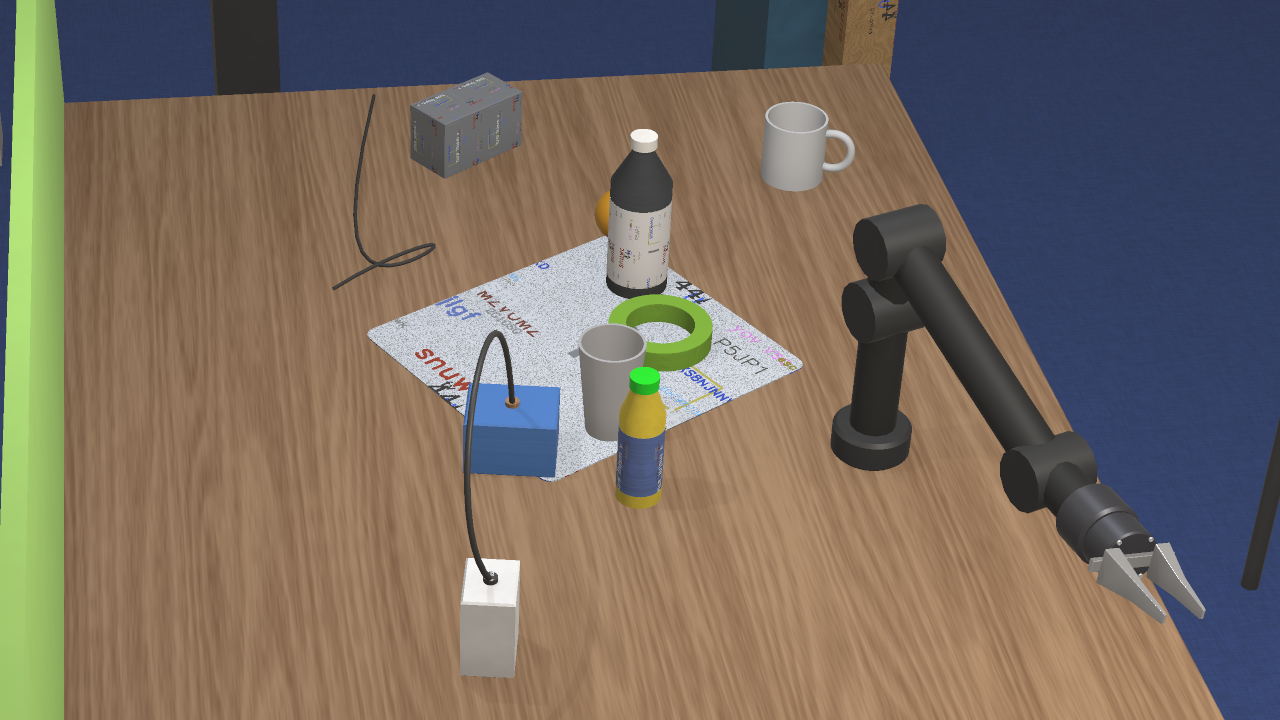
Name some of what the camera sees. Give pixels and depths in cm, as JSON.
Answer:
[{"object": "bottle", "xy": [639, 221], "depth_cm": 285.6}]

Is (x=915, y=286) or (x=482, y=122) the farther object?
(x=482, y=122)

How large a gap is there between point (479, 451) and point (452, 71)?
8.908 ft

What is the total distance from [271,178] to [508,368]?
66.1 centimetres

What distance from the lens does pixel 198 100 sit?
3.239m

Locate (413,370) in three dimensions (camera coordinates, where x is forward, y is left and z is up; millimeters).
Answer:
(2785, 244, -11)

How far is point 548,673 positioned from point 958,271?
2.771 ft

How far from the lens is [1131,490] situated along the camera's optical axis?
420.9 cm

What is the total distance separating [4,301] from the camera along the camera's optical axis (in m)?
4.504

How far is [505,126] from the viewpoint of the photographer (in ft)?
10.330

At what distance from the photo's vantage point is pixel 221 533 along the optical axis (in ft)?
8.363

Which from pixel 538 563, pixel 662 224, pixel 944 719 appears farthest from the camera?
pixel 662 224

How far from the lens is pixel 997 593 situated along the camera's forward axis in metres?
2.528

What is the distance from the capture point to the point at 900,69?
210.10 inches

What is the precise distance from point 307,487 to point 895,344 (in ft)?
2.006

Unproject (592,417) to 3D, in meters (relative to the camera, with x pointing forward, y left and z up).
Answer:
(2.684, 0.049, -0.060)

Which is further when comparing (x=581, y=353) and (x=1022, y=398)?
(x=581, y=353)

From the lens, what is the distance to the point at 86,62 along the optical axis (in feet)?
17.080
